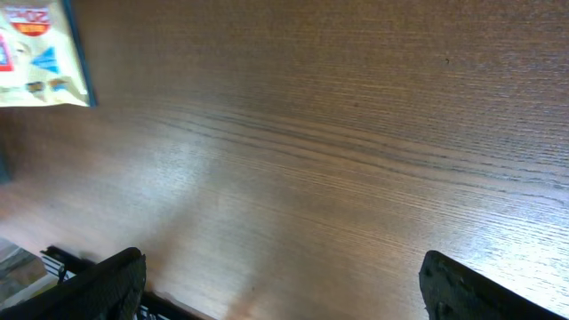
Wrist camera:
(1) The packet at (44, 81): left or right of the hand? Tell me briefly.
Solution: To line up with the packet at (44, 81), the gripper must shift left.
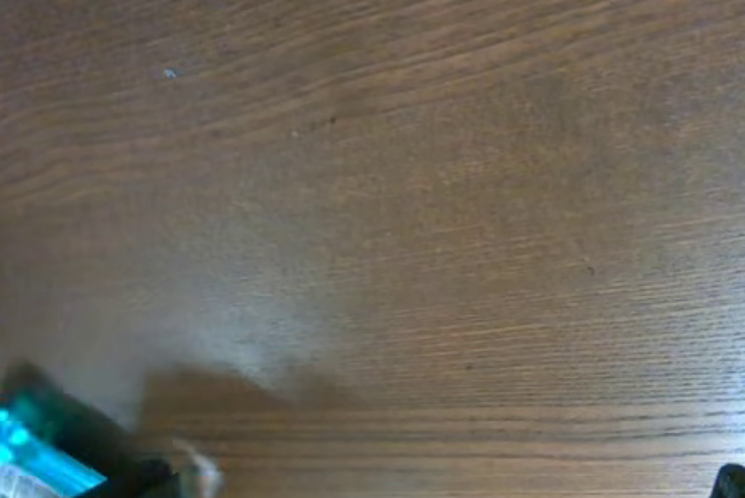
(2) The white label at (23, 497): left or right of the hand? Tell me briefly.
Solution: To line up with the white label at (23, 497), the gripper must shift left.
